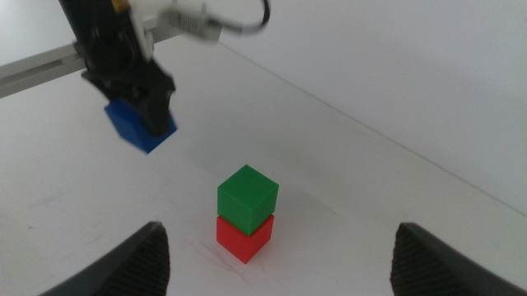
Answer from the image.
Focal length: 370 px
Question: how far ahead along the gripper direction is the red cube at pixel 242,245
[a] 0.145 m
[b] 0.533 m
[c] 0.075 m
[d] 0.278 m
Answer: [d]

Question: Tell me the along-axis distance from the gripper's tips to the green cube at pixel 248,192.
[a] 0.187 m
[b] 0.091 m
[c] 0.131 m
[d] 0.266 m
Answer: [d]

